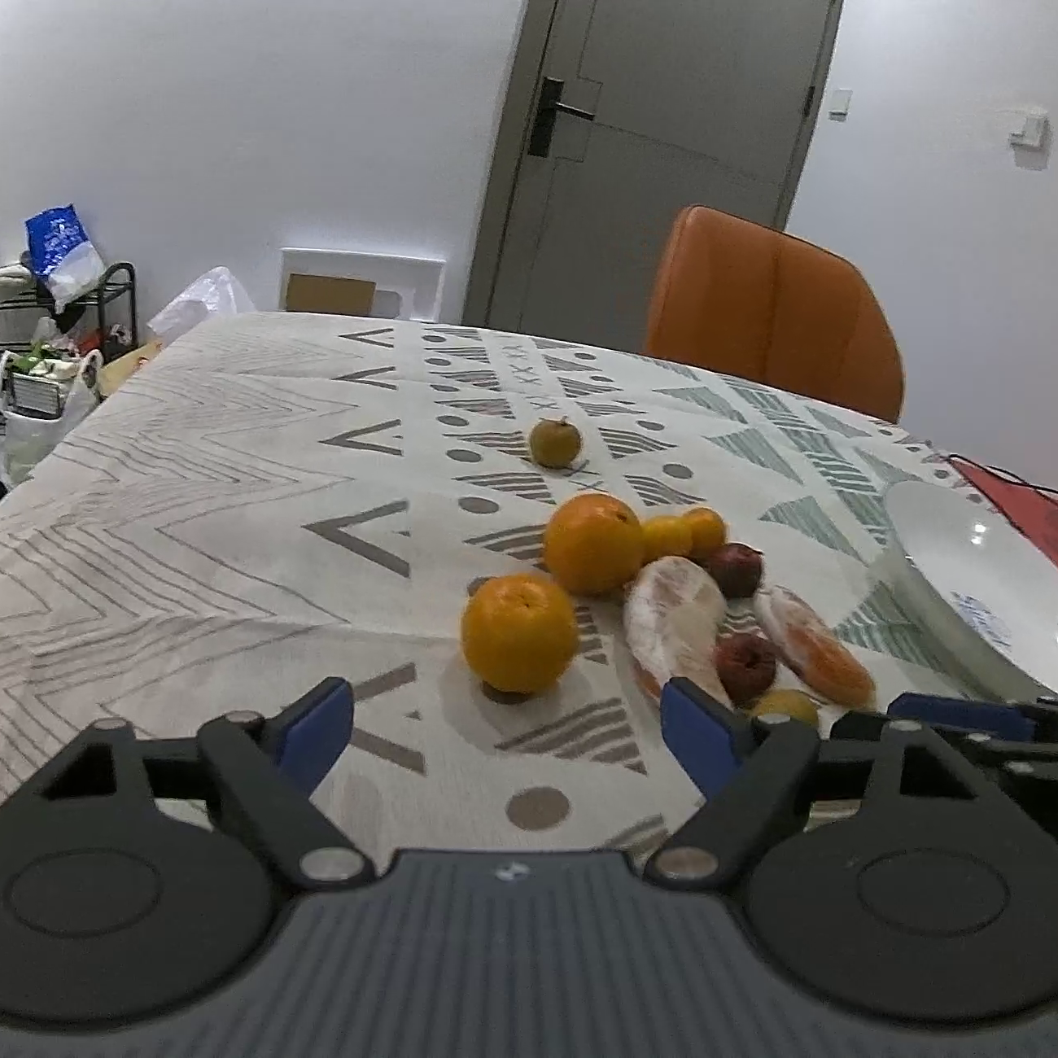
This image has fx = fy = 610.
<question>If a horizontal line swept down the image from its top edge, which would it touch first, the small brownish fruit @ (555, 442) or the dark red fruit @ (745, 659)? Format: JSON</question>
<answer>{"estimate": "the small brownish fruit"}</answer>
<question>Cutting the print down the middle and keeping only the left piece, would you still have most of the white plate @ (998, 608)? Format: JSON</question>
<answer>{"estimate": "no"}</answer>
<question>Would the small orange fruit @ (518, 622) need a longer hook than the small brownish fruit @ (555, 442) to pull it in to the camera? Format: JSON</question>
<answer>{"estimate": "no"}</answer>
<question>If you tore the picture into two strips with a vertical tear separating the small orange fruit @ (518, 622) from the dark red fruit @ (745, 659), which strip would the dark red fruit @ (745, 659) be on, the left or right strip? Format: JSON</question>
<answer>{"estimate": "right"}</answer>
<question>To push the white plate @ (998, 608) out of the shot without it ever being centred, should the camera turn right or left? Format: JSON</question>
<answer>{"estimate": "left"}</answer>
